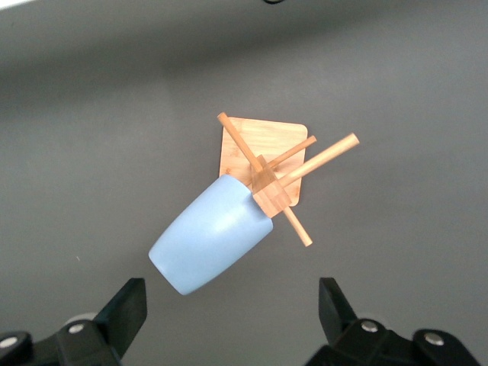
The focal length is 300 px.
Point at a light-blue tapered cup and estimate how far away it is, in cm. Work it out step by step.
Position in the image: (224, 223)
Opposite edges: (185, 209), (233, 263)
Size in pixels = √((233 − 185)² + (263 − 209)²) = 72 px
Actual size ≈ 6.9 cm
Distance from the camera = focal length × actual size ÷ size in pixels = 300 × 6.9 ÷ 72 = 28.8 cm
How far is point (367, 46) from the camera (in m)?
0.552
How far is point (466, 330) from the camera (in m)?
0.636
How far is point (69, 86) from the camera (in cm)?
57.1
